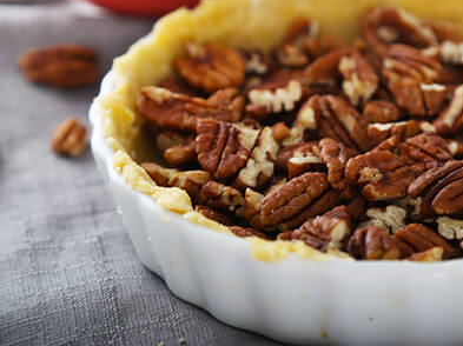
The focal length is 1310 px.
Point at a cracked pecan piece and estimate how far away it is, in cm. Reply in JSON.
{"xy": [182, 110], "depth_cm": 47.7}
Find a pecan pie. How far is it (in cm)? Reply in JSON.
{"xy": [409, 139], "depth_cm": 46.0}
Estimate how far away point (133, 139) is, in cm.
47.4
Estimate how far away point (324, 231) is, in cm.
42.2
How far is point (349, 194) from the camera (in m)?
0.445
